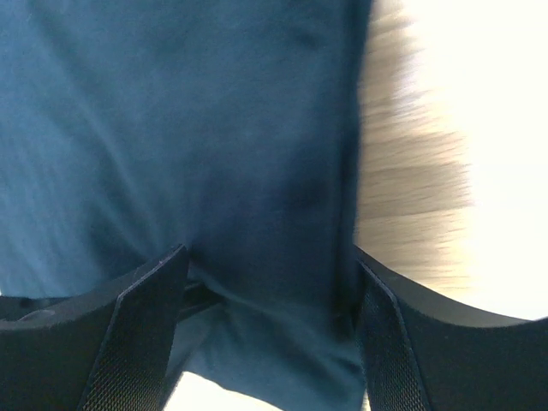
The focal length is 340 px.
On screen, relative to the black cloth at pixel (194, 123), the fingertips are lower.
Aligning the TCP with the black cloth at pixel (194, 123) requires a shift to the left.
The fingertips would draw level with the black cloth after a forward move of 4.7 cm.
